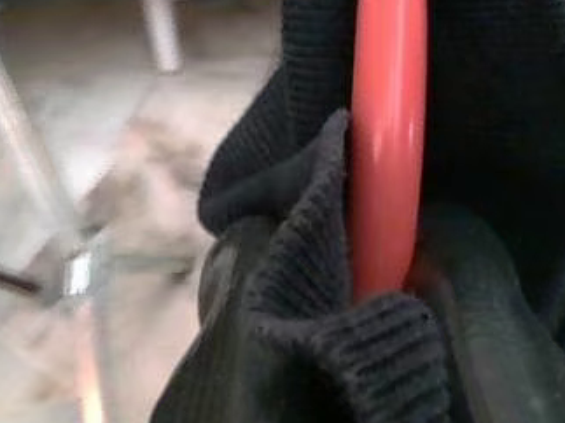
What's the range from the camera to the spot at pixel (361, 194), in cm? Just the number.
7.4
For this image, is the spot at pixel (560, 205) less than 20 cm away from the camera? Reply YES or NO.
YES
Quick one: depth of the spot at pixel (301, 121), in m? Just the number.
0.089
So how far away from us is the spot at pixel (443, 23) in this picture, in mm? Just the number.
84
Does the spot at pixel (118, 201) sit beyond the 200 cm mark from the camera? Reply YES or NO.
NO
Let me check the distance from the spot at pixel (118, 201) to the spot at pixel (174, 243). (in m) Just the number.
0.129
